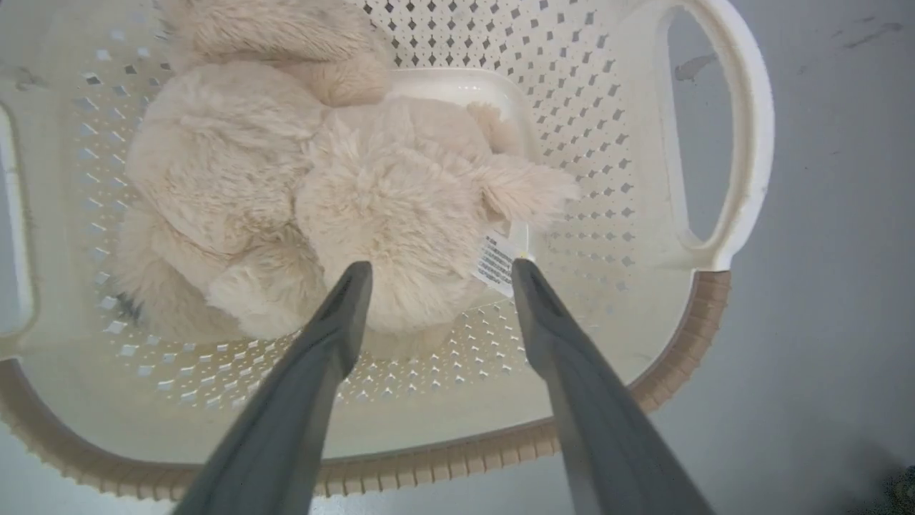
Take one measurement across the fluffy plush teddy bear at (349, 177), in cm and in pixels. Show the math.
Real size ≈ 20.7 cm
Opposite edges: (127, 155), (568, 200)
Size in pixels = sqrt((568 - 127)^2 + (200 - 155)^2) = 443 px
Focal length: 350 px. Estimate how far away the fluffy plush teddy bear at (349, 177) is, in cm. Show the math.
Depth = focal length * real size / size in pixels = 350 * 20.7 / 443 = 16.4 cm
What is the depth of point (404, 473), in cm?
12.8
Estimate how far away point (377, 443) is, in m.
0.140
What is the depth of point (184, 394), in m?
0.169
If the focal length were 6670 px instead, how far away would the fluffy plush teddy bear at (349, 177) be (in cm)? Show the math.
Depth = focal length * real size / size in pixels = 6670 * 20.7 / 443 = 311.7 cm
